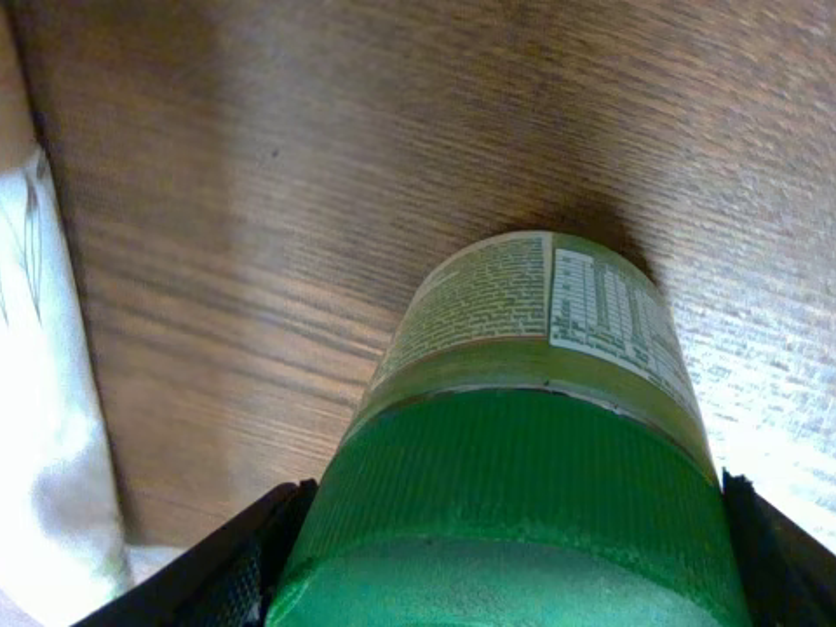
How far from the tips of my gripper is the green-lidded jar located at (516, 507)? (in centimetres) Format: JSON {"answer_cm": 3.6}
